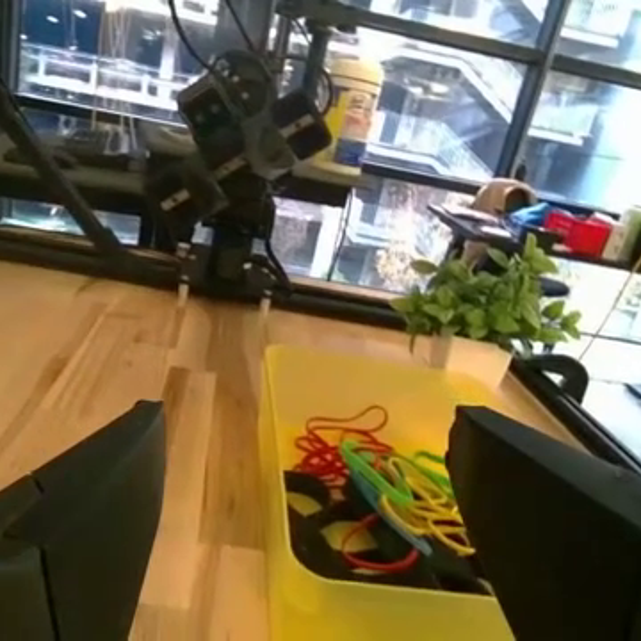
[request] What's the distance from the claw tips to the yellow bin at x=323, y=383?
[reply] about 37.3 cm
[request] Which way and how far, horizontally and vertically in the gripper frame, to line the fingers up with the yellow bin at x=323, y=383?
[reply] right by 4.2 cm and down by 15.9 cm
